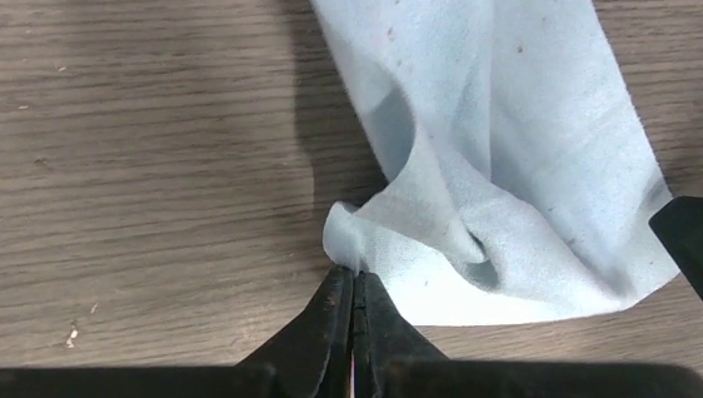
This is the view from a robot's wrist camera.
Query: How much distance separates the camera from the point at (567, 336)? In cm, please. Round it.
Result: 19
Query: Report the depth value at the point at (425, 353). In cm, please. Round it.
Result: 9
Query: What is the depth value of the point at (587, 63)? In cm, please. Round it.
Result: 13
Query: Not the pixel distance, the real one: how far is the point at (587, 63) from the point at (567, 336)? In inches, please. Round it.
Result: 4
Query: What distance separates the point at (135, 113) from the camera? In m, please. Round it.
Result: 0.12
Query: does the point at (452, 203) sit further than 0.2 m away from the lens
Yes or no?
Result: No.
